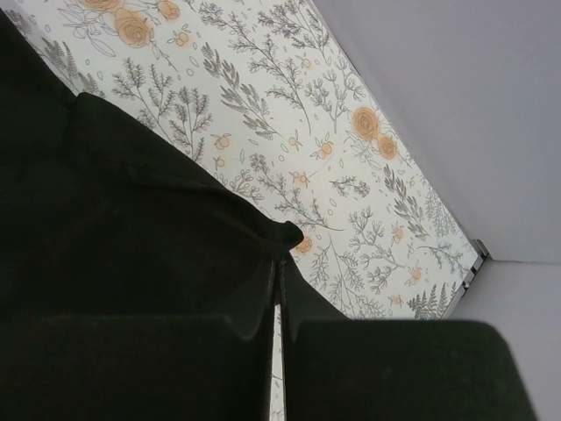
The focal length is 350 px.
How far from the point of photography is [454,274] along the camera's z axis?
0.456 metres

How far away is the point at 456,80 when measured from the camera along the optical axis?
0.356m

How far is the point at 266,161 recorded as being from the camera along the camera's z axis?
343 millimetres

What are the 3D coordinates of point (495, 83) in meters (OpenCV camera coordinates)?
(0.210, -0.128, 0.333)

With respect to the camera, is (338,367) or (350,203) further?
(350,203)

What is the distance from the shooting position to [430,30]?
33.8 cm

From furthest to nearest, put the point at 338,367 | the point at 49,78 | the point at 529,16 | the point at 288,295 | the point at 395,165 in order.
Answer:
the point at 395,165 > the point at 529,16 > the point at 49,78 > the point at 288,295 > the point at 338,367

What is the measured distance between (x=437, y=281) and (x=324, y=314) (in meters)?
0.413

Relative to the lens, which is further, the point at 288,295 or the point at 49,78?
the point at 49,78

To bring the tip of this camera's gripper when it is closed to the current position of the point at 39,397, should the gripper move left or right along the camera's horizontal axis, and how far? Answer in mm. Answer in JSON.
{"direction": "left", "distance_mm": 20}

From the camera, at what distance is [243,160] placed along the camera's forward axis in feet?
1.090

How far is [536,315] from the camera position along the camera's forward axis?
40.3 centimetres

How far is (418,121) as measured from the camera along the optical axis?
0.420 m

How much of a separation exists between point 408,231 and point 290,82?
0.225m

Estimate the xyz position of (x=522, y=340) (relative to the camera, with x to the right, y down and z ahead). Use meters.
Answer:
(0.278, 0.145, 0.391)

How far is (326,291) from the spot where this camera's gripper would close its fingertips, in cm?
23.2

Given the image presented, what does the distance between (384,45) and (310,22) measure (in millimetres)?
86

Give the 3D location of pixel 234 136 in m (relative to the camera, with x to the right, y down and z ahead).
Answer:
(-0.044, -0.075, 0.330)

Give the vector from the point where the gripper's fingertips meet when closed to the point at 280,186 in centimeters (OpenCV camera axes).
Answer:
(0.1, -4.7, 19.9)

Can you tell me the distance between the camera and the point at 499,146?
1.233 feet

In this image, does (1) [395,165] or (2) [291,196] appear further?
(1) [395,165]

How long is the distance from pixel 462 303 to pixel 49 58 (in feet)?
1.794

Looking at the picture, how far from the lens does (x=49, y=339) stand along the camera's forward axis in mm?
33

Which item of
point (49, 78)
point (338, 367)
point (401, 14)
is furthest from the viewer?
point (401, 14)

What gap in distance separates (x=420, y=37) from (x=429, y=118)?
9.6 centimetres

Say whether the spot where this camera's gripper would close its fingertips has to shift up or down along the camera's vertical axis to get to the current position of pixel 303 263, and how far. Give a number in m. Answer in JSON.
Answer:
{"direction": "down", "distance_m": 0.031}

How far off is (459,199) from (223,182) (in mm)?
326
